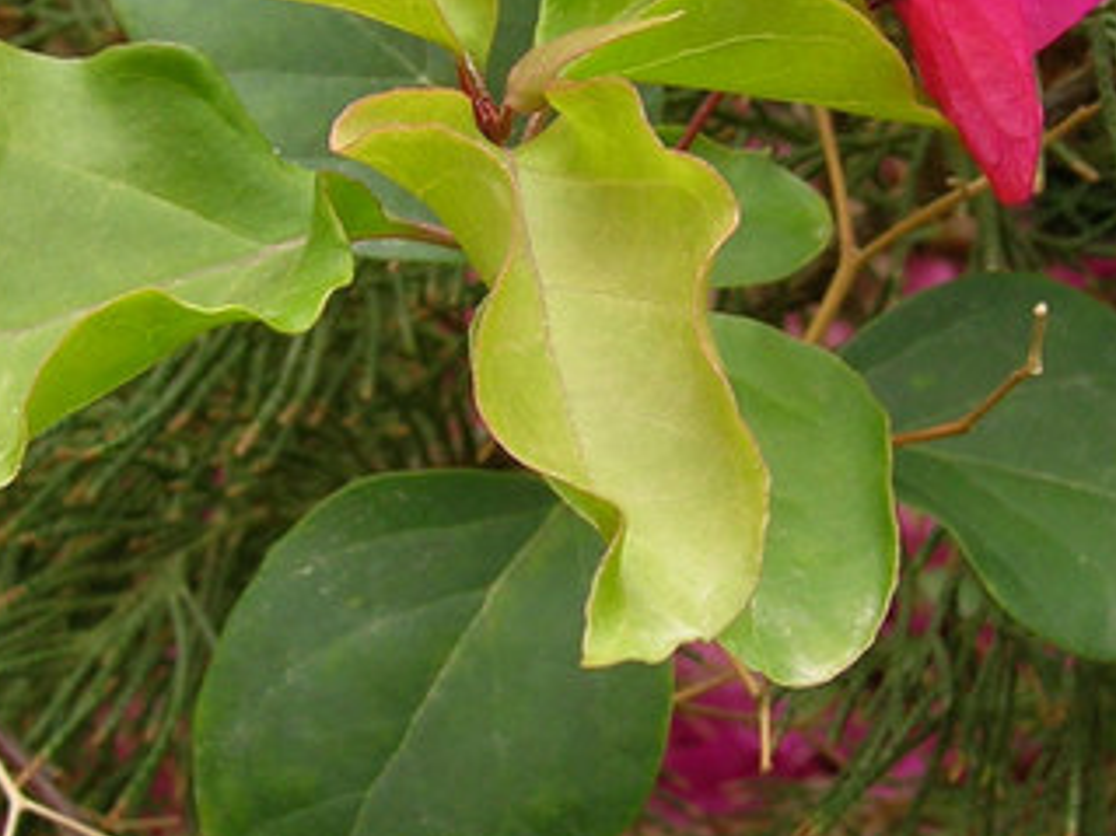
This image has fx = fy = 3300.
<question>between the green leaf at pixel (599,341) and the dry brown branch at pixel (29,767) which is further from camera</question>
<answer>dry brown branch</answer>
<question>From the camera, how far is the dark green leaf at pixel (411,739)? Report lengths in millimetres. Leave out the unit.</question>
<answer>359</answer>
